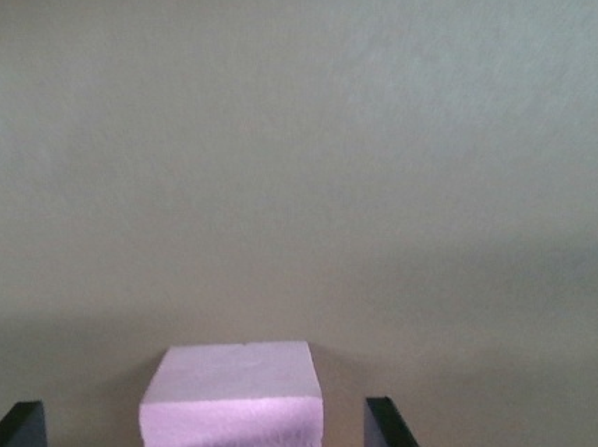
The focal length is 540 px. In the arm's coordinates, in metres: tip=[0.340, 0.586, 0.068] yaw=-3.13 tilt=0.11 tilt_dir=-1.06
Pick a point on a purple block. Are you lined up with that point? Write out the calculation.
Purple block: at (232, 412)
Going straight down, the gripper lands at: (212, 390)
Error right in the image ≈ 0.007 m
Error up in the image ≈ -0.005 m
Image right, in the arm's axes = (cos(yaw), sin(yaw)) = (cos(-3.13), sin(-3.13)) = (-1.000, -0.012)
Image up, in the arm's axes = (-sin(yaw), cos(yaw)) = (0.012, -1.000)
Move = error right × image right + error up × image up = 0.007 × (-1.000, -0.012) + (-0.005) × (0.012, -1.000) = (-0.007, 0.005) m
New position = tip + move = (0.340, 0.586) + (-0.007, 0.005) = (0.333, 0.591) m
Length of the move = √((-0.007)² + 0.005²) = 0.009 m
Lined up (within 0.02 m)? 0.009 < 0.02, so yes
